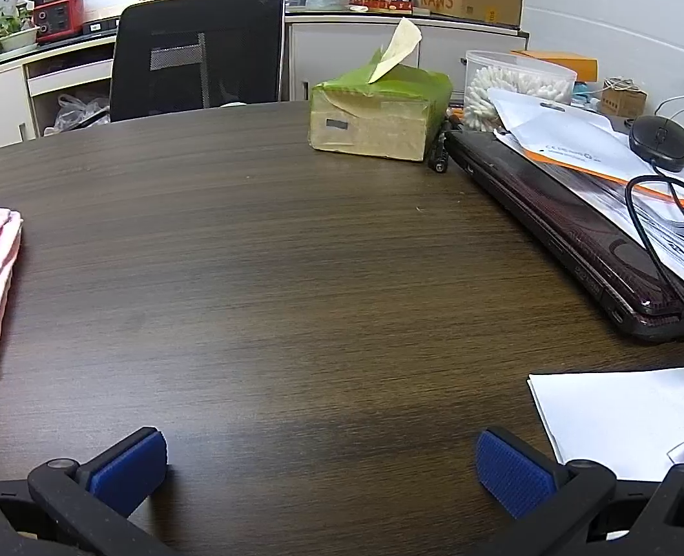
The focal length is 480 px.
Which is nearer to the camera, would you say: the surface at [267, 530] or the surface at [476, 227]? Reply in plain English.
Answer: Of the surface at [267, 530] and the surface at [476, 227], nearest the camera position is the surface at [267, 530].
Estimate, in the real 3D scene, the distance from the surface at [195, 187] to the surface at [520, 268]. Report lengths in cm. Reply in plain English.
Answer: The direct distance between the surface at [195, 187] and the surface at [520, 268] works out to 21.8 cm.
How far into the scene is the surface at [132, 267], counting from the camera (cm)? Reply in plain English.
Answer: The estimated depth of the surface at [132, 267] from the camera is 23.3 cm.
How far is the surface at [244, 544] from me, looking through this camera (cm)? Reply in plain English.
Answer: The surface at [244, 544] sits 11.8 cm from the camera.
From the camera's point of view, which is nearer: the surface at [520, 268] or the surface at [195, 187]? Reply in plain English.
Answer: Between the surface at [520, 268] and the surface at [195, 187], the lens is nearest to the surface at [520, 268].
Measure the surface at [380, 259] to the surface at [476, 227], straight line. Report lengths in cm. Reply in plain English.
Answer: In the real scene, the surface at [380, 259] and the surface at [476, 227] are separated by 7.2 cm, point to point.
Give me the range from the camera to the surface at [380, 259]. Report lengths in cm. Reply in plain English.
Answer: In camera coordinates, the surface at [380, 259] has a depth of 24.5 cm.
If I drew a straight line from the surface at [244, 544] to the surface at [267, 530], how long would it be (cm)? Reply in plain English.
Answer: As the crow flies, the surface at [244, 544] to the surface at [267, 530] is 0.8 cm.
